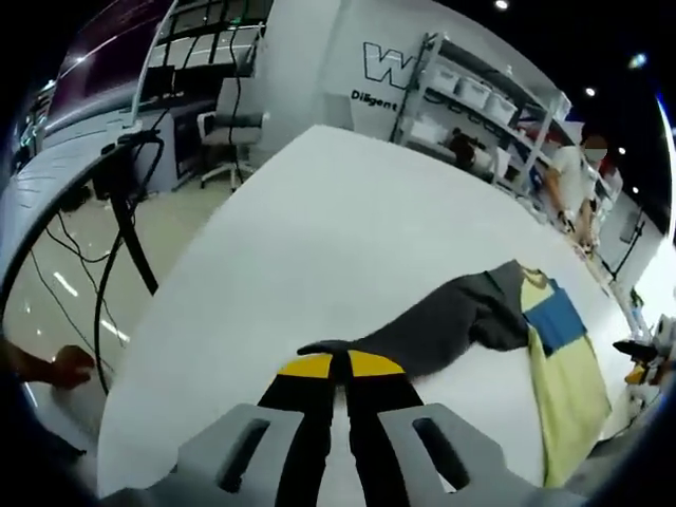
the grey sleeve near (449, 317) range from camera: 216mm
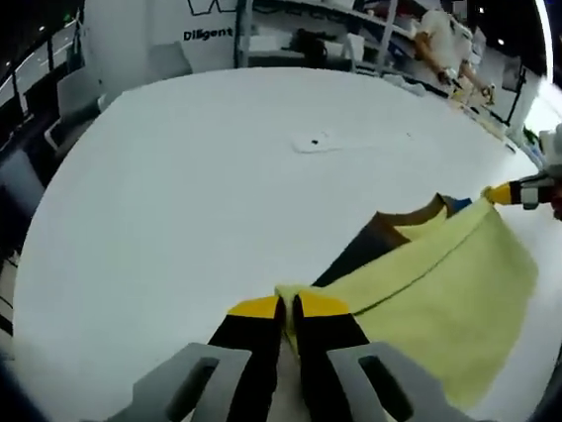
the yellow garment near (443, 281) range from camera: 133mm
